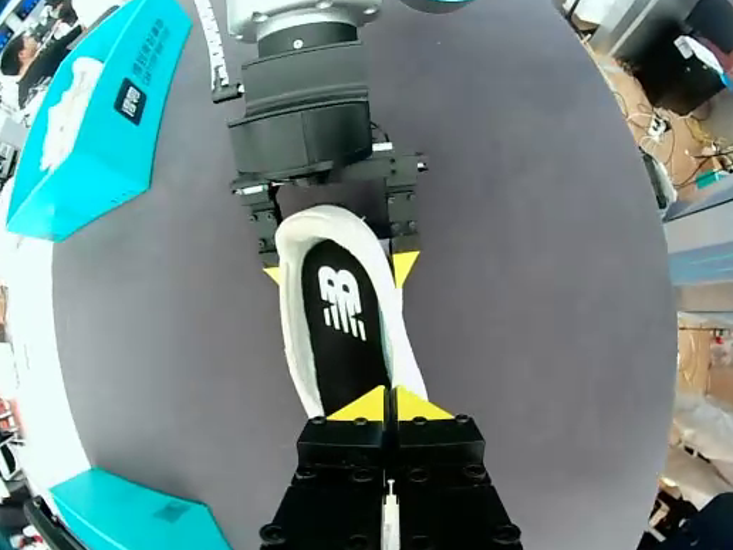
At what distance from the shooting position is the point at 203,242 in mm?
288

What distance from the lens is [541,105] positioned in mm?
268

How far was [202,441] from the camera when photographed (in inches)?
10.61

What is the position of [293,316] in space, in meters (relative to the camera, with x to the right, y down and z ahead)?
(-0.052, 0.029, 0.207)

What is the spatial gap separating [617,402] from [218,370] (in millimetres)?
443

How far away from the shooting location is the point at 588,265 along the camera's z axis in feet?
0.816

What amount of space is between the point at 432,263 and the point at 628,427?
32.5 centimetres

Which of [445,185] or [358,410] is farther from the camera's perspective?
[445,185]

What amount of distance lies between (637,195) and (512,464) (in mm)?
348

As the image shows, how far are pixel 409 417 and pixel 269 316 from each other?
0.696 feet

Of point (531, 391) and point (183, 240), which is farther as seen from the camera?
point (183, 240)

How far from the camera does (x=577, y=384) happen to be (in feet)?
0.785

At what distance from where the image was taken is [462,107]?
0.276 metres

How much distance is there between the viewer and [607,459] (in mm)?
222

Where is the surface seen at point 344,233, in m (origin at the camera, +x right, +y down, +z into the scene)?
(-0.013, -0.023, 0.170)

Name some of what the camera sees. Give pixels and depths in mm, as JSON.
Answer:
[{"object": "black insole", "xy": [345, 331], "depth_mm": 230}]

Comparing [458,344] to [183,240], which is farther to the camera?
[183,240]

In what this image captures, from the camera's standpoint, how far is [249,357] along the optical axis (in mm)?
272
